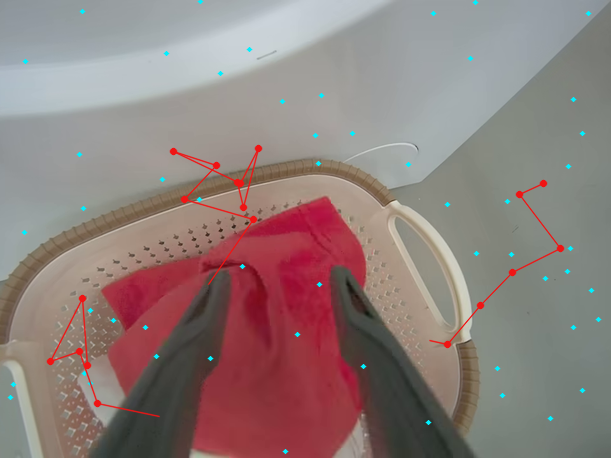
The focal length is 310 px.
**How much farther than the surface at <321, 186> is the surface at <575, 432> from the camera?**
By about 9.2 cm.

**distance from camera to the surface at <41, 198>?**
Maybe 18.0 cm.

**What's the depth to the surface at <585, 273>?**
41.7 cm, roughly.

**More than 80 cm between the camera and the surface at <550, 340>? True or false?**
false

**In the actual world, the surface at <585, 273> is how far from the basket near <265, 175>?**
About 45.0 cm, straight-line.

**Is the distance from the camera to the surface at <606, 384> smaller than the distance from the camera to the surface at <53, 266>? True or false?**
false

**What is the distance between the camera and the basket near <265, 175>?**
The depth is 23.4 cm.

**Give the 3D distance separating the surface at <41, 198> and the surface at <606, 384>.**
Best guess: 59.5 cm.

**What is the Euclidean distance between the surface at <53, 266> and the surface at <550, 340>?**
About 50.2 cm, straight-line.

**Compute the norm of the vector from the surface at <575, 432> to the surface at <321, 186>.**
About 40.2 cm apart.

